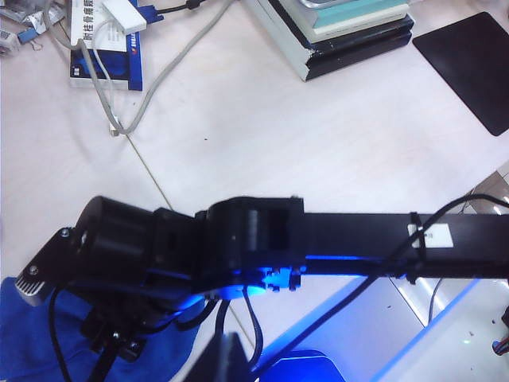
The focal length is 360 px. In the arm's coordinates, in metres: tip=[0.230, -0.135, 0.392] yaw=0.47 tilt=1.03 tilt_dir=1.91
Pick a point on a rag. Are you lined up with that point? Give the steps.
Rag: pixel (32, 335)
Going straight down, the gripper lands at: (180, 379)
Error right in the image ≈ -0.157 m
Error up in the image ≈ 0.034 m
Image right, in the arm's axes = (cos(yaw), sin(yaw)) = (cos(0.47), sin(0.47)) = (0.892, 0.453)
Image up, in the arm's axes = (-sin(yaw), cos(yaw)) = (-0.453, 0.892)
Move = error right · image right + error up · image up = -0.157 · (0.892, 0.453) + 0.034 · (-0.453, 0.892) = (-0.155, -0.041) m
Goal = tip + move = (0.230, -0.135) + (-0.155, -0.041) = (0.075, -0.176) m
Distance to move = √((-0.155)² + (-0.041)²) = 0.160 m
Lined up (within 0.02 m)? 0.160 ≥ 0.02, so no
